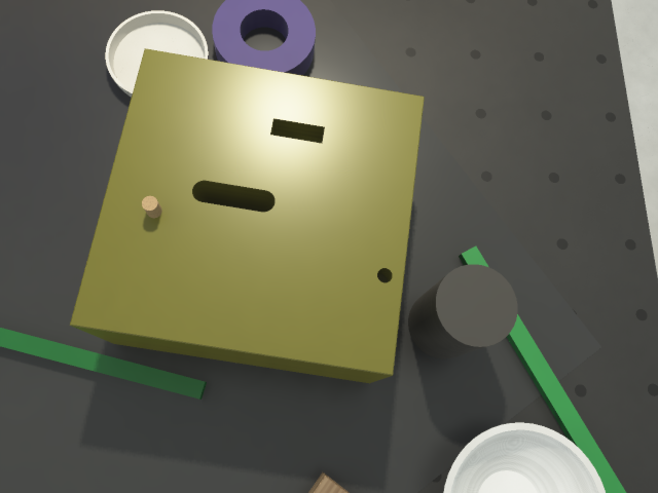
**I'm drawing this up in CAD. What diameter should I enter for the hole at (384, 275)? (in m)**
approximately 0.008m

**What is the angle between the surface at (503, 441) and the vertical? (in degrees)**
approximately 39°

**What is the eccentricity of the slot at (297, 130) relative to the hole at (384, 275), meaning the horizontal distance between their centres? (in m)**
approximately 0.089m

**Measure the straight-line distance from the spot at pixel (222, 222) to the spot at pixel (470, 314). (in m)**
approximately 0.133m

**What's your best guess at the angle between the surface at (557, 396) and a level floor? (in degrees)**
approximately 0°

